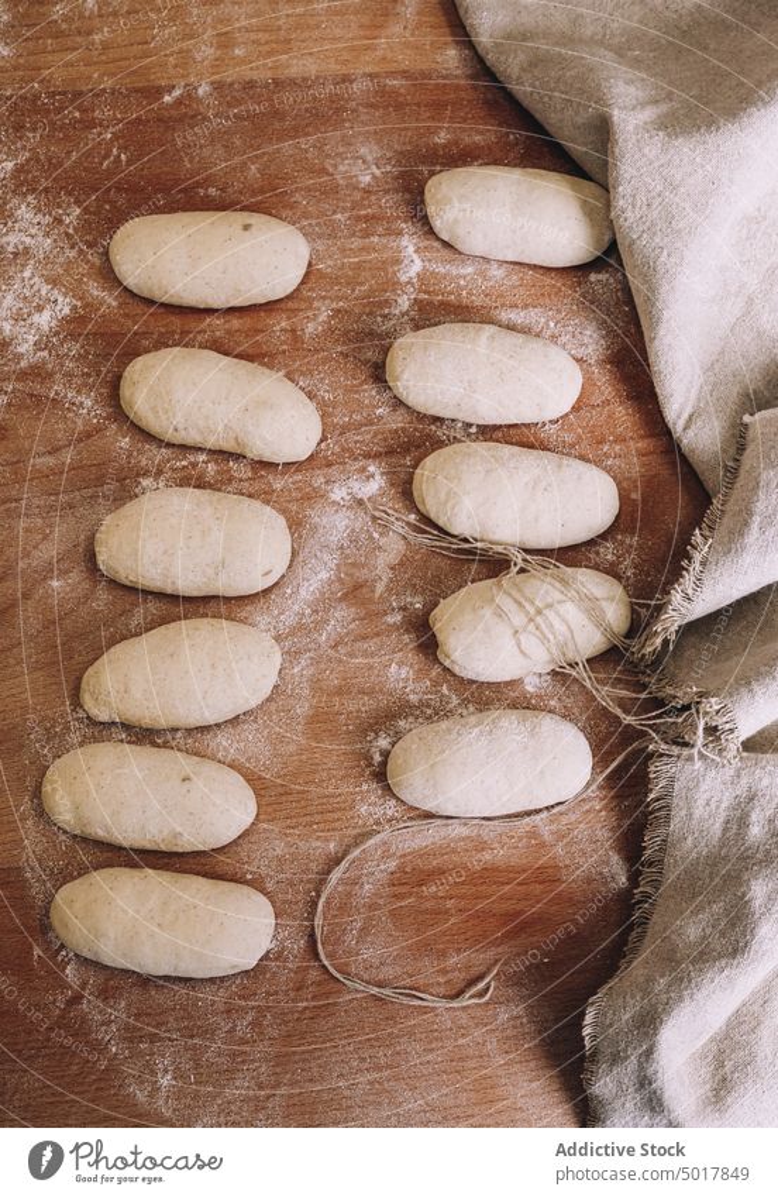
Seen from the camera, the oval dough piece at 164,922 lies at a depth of 76.0 cm.
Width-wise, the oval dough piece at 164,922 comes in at 5.1 cm.
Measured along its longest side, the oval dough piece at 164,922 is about 10.8 cm.
